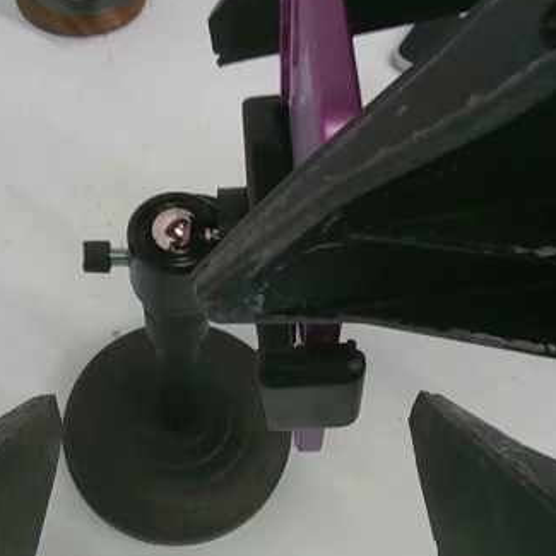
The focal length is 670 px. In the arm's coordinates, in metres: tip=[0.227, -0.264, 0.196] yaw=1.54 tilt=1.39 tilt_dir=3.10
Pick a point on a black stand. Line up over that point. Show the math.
Black stand: at (175, 457)
Spot straight below the gripper: (235, 392)
Offset right in the image ≈ -0.019 m
Offset up in the image ≈ 0.036 m, ignoring height (the point only appears below the landing spot because of the viewpoint)
Image right, in the arm's axes = (cos(yaw), sin(yaw)) = (cos(1.54), sin(1.54)) = (0.031, 1.000)
Image up, in the arm's axes = (-sin(yaw), cos(yaw)) = (-1.000, 0.031)
Move = offset right × image right + offset up × image up = -0.019 × (0.031, 1.000) + 0.036 × (-1.000, 0.031) = (-0.037, -0.018) m
New position = tip + move = (0.227, -0.264) + (-0.037, -0.018) = (0.190, -0.282) m
Distance to move = √((-0.037)² + (-0.018)²) = 0.041 m
Lined up already (within 0.02 m)? 0.041 ≥ 0.02, so no
